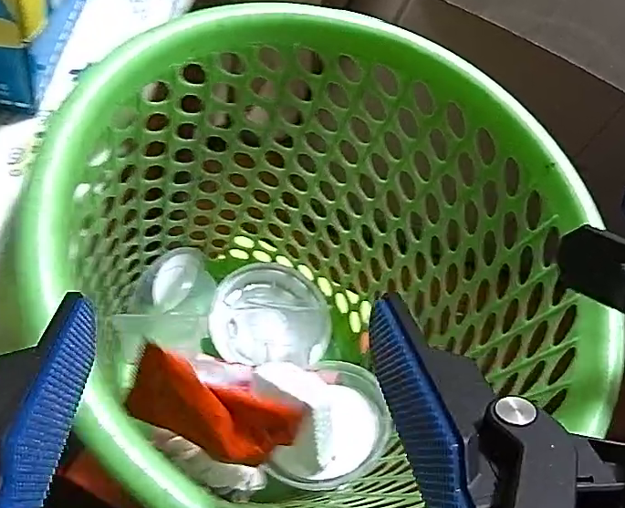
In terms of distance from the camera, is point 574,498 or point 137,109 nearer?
point 574,498

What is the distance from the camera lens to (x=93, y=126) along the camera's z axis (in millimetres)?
207

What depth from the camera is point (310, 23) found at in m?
0.28

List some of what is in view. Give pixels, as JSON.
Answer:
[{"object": "orange snack wrapper", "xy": [202, 404]}, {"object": "green mesh basket", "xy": [320, 21]}]

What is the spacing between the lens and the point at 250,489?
13.47 inches

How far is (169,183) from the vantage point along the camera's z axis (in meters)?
0.32

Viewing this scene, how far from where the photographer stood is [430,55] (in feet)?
0.96

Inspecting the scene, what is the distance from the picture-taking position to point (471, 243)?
34.0cm

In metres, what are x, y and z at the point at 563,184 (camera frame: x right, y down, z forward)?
(0.137, -0.032, 0.282)

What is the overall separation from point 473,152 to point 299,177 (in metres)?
0.12

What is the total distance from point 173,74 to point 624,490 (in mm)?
243

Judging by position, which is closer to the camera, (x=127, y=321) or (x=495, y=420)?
(x=495, y=420)

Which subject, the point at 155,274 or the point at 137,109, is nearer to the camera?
the point at 137,109

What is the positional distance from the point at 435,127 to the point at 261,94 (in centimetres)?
10.4

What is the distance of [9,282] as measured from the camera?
0.21m

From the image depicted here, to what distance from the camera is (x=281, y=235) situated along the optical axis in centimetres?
42.9

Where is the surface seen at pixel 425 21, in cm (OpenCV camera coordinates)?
(13.7, -26.2, 60.1)

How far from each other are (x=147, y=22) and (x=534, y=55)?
0.51m
